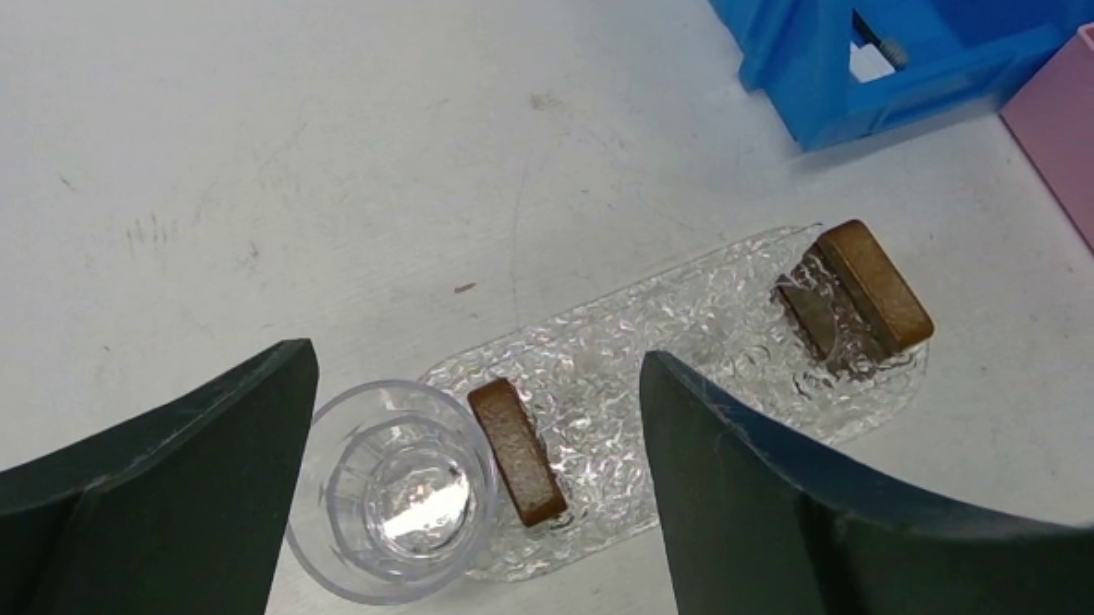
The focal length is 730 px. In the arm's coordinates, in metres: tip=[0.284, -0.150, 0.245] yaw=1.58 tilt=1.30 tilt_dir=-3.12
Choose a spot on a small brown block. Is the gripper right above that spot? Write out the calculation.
Small brown block: at (522, 457)
Spot straight below the gripper: (503, 474)
Offset right in the image ≈ 0.007 m
Offset up in the image ≈ 0.007 m
Image right, in the arm's axes = (cos(yaw), sin(yaw)) = (cos(1.58), sin(1.58)) = (-0.009, 1.000)
Image up, in the arm's axes = (-sin(yaw), cos(yaw)) = (-1.000, -0.009)
Move = offset right × image right + offset up × image up = 0.007 × (-0.009, 1.000) + 0.007 × (-1.000, -0.009) = (-0.007, 0.007) m
Target = tip + move = (0.284, -0.150) + (-0.007, 0.007) = (0.277, -0.143) m
Distance to move = √((-0.007)² + 0.007²) = 0.010 m
Lined up (within 0.02 m)? 0.010 < 0.02, so yes
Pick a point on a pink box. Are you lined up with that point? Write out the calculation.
Pink box: at (1050, 113)
Spot straight below the gripper: (503, 474)
Offset right in the image ≈ 0.292 m
Offset up in the image ≈ 0.199 m
Image right, in the arm's axes = (cos(yaw), sin(yaw)) = (cos(1.58), sin(1.58)) = (-0.009, 1.000)
Image up, in the arm's axes = (-sin(yaw), cos(yaw)) = (-1.000, -0.009)
Move = offset right × image right + offset up × image up = 0.292 × (-0.009, 1.000) + 0.199 × (-1.000, -0.009) = (-0.202, 0.290) m
Target = tip + move = (0.284, -0.150) + (-0.202, 0.290) = (0.082, 0.140) m
Distance to move = √((-0.202)² + 0.290²) = 0.353 m
Lined up (within 0.02 m)? 0.353 ≥ 0.02, so no
